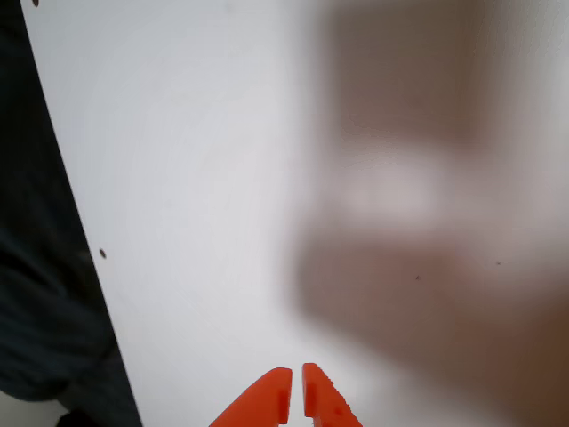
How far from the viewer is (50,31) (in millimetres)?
153

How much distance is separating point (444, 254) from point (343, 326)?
0.056 metres

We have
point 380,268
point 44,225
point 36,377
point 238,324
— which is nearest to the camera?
point 380,268

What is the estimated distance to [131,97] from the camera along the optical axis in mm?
143

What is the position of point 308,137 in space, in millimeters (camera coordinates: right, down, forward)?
(9, -28, 109)

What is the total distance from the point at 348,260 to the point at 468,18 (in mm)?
83

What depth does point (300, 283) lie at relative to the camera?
0.452ft

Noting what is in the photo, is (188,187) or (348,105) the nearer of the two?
(348,105)

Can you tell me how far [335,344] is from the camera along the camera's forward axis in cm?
14.2

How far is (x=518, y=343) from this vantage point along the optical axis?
0.102 metres

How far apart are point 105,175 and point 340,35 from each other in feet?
0.489

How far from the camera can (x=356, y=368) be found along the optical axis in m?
0.142

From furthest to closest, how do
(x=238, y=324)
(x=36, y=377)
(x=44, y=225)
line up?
1. (x=36, y=377)
2. (x=44, y=225)
3. (x=238, y=324)

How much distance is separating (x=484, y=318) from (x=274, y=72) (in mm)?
110

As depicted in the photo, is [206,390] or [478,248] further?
[206,390]

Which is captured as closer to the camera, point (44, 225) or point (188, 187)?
point (188, 187)

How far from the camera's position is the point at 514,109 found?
0.262 ft

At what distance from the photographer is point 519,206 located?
0.087 metres

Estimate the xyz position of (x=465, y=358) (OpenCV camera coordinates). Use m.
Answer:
(0.067, 0.051, 0.113)

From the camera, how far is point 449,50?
3.19 inches

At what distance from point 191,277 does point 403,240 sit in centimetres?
11.9

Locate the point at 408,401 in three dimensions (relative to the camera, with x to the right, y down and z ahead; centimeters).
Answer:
(5.4, 7.9, 13.3)

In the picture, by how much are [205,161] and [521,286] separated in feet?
0.408
